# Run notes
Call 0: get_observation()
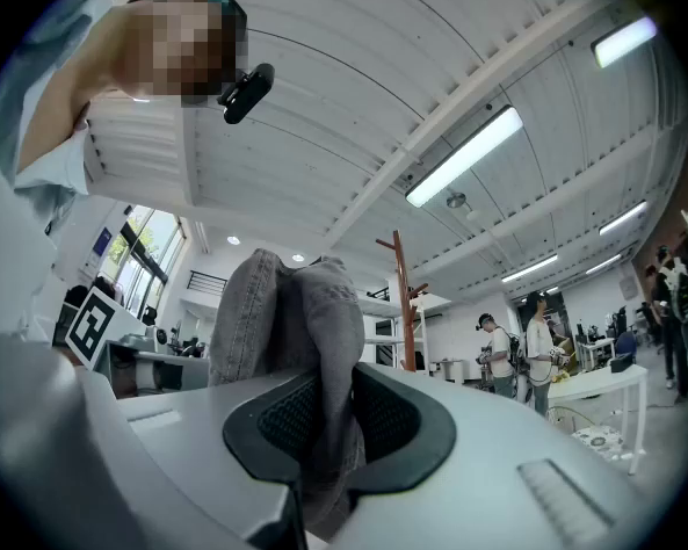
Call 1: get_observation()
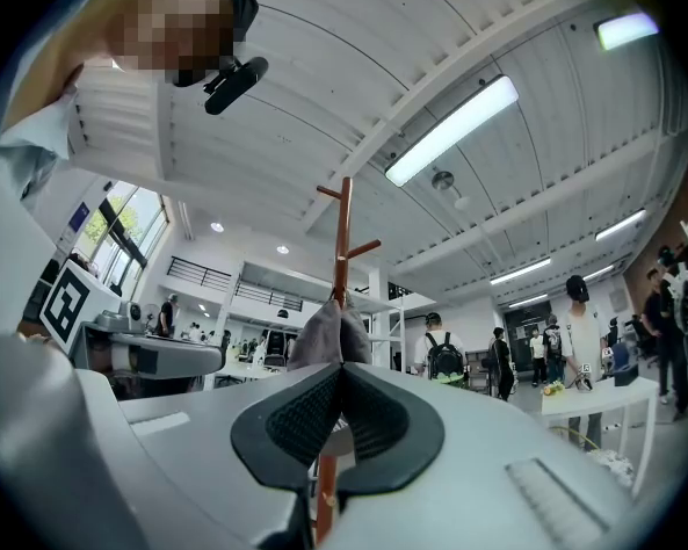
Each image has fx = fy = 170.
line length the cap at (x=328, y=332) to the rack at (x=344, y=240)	0.8 feet
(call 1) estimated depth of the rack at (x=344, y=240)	1.4 feet
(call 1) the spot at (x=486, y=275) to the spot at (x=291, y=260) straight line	18.6 feet
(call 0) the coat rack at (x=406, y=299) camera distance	2.1 feet
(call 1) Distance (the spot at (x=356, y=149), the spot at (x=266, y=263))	4.4 feet
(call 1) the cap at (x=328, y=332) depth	0.8 feet
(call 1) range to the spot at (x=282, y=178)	6.0 feet
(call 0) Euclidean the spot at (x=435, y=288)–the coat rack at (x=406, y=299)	12.8 feet
